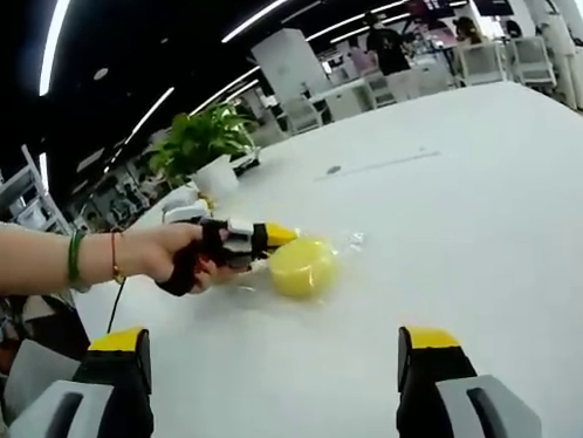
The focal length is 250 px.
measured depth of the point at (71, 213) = 408.8 centimeters
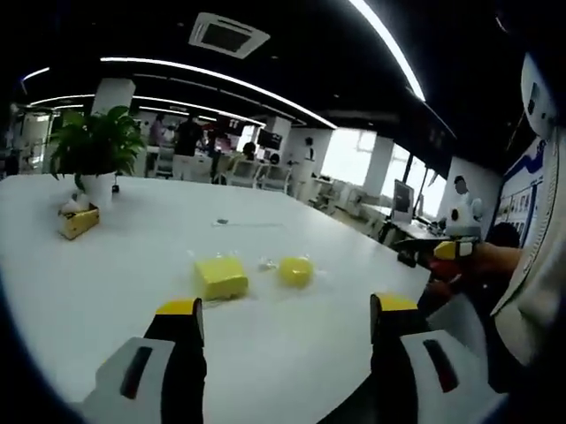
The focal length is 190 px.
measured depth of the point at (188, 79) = 368.9 centimeters
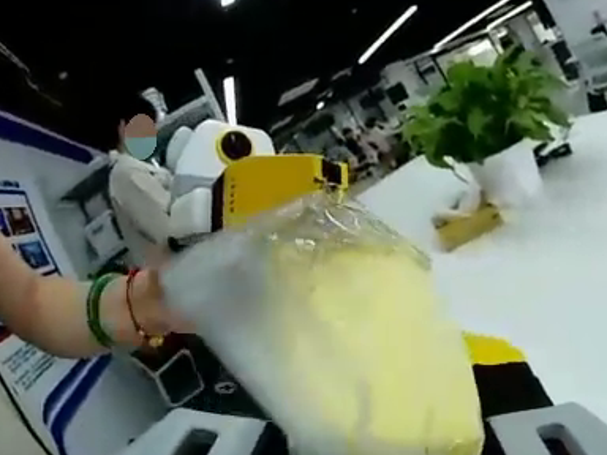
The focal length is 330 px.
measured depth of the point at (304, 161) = 10.5 centimeters
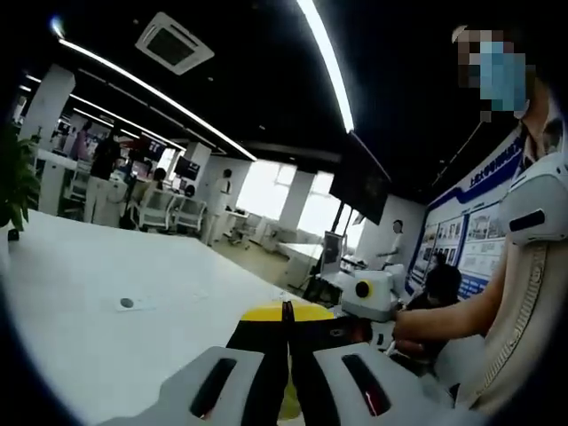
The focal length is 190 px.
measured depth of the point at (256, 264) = 366.8 centimeters
